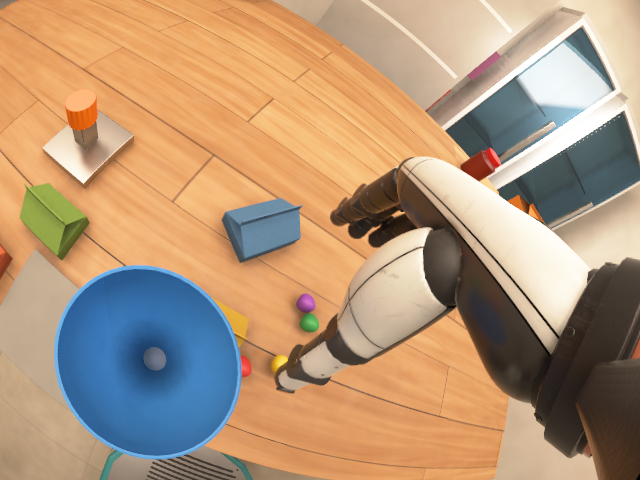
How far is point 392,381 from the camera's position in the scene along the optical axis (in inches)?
20.79

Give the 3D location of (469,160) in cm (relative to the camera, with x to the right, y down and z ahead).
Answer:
(70.3, -37.4, 113.4)

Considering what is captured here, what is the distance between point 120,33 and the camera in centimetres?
48.5

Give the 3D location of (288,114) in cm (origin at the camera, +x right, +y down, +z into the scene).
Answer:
(-8.4, -33.3, 67.9)

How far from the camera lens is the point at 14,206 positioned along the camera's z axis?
0.851 feet

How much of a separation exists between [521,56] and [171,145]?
1.89 m

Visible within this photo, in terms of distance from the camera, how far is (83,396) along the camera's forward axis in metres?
0.11

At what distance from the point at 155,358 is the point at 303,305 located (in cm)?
28.2

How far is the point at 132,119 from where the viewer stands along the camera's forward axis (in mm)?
440

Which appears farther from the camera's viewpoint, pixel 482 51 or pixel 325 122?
pixel 482 51

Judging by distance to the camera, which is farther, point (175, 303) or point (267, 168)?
point (267, 168)

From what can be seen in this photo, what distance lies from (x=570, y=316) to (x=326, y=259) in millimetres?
515

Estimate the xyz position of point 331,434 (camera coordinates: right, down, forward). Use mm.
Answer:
(21, 353, 416)

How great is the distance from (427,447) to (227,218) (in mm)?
682

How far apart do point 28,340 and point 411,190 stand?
1.653 feet

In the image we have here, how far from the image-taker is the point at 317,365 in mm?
148

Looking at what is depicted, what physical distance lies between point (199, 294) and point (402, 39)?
175.3 centimetres

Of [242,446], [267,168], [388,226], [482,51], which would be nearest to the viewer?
[388,226]

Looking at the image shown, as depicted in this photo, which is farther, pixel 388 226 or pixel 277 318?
pixel 277 318

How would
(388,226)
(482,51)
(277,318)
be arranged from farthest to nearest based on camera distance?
(482,51) → (277,318) → (388,226)

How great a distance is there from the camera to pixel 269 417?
0.38 meters

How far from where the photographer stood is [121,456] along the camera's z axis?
57.4 cm

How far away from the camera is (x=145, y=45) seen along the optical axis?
1.698 ft
